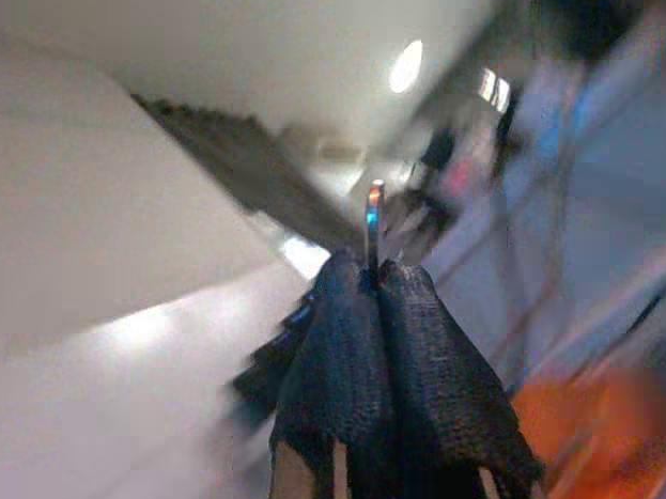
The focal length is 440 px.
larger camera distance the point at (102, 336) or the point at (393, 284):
The point at (102, 336).
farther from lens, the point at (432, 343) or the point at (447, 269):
The point at (447, 269).
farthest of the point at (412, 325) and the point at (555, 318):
The point at (555, 318).
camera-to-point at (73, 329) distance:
82.5 centimetres.
